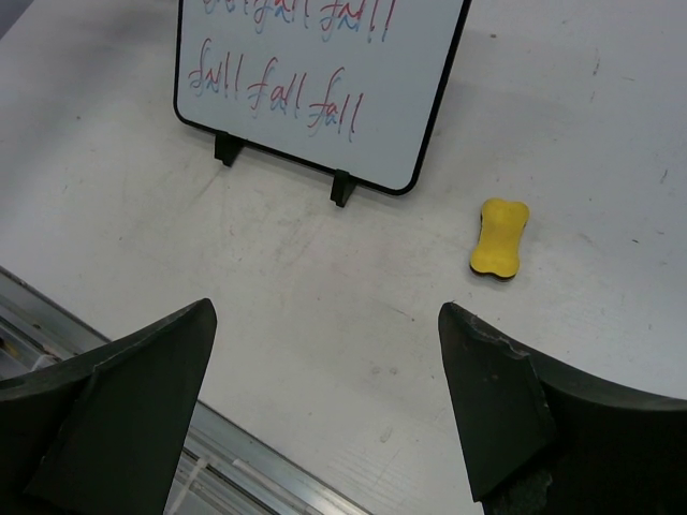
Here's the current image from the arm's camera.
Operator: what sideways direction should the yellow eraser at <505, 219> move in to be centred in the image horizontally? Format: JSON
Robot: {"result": "left"}
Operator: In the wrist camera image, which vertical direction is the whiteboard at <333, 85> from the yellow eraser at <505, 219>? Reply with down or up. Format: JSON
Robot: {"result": "up"}
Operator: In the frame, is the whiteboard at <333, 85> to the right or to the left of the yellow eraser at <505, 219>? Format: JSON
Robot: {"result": "left"}
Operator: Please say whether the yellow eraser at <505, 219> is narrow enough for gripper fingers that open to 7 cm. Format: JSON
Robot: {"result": true}
